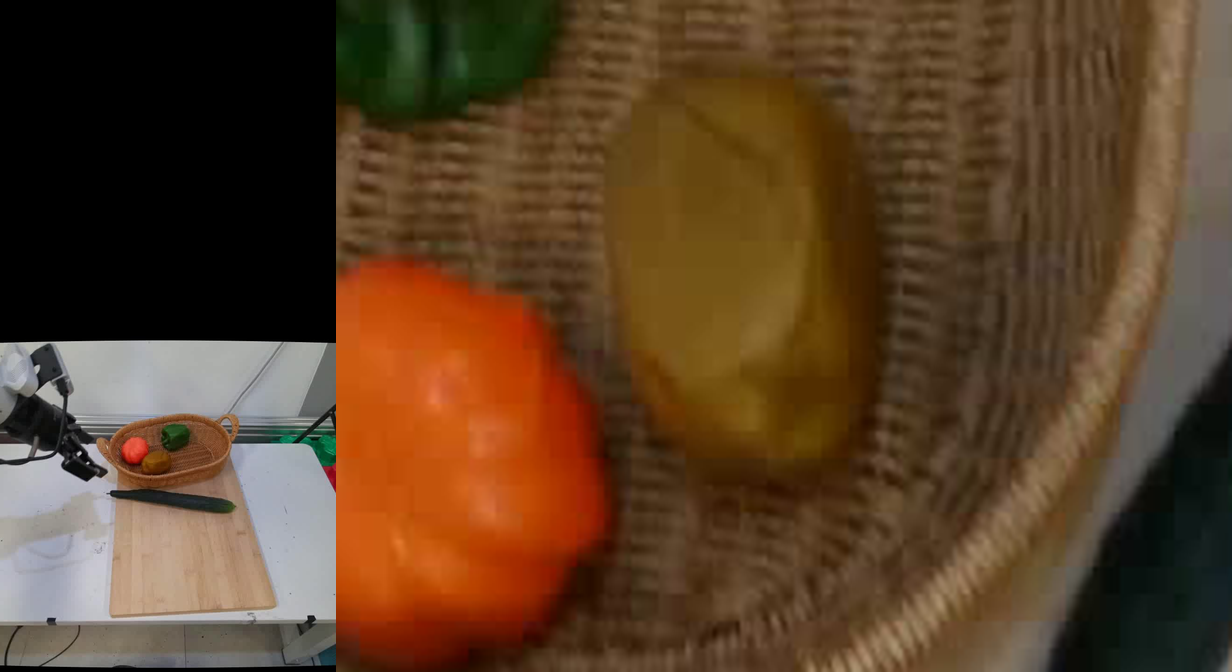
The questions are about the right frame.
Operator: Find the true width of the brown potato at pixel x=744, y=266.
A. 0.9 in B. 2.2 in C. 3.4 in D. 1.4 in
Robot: B
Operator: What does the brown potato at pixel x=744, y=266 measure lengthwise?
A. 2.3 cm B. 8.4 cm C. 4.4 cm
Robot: B
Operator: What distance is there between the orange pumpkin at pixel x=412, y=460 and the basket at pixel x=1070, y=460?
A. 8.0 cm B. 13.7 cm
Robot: B
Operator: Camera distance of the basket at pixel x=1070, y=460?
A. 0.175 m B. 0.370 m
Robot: B
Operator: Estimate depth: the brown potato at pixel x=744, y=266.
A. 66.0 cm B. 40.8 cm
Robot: B
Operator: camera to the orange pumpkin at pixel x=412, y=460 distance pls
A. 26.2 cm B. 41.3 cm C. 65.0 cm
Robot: B
